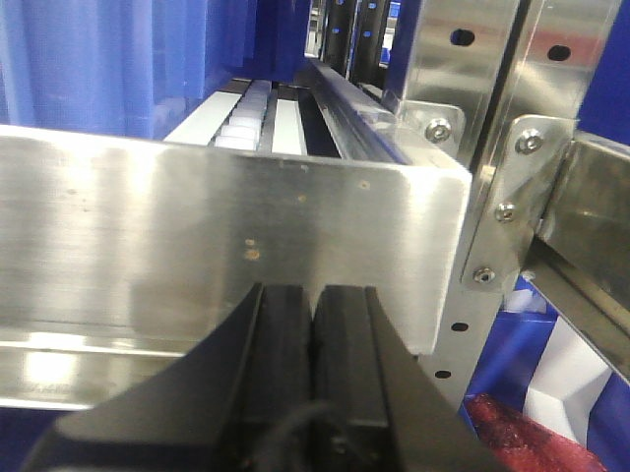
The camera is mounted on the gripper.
<question>How much distance separates the camera from the surface at (71,217), in cm?</question>
<answer>15.7</answer>
<question>How much distance separates the camera from the surface at (62,305), in cm?</question>
<answer>16.6</answer>
<question>How much distance separates the camera from the surface at (305,385), in cm?</question>
<answer>7.6</answer>
<question>How much distance separates the camera from the surface at (289,32), in cm?</question>
<answer>60.8</answer>
